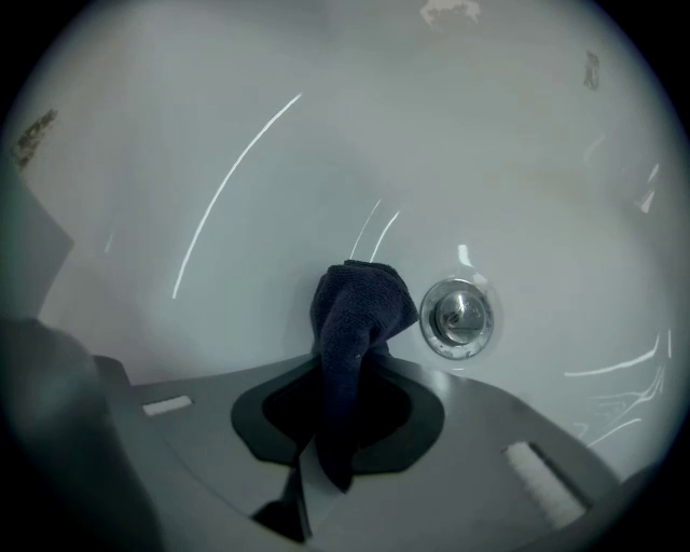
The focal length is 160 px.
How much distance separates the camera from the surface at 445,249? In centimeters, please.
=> 14.5
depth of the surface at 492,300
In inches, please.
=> 4.7
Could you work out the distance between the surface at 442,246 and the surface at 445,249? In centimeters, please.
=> 0.5
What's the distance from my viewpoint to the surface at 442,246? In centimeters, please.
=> 14.5
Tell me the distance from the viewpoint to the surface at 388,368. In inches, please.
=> 3.0
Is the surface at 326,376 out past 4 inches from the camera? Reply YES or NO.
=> NO
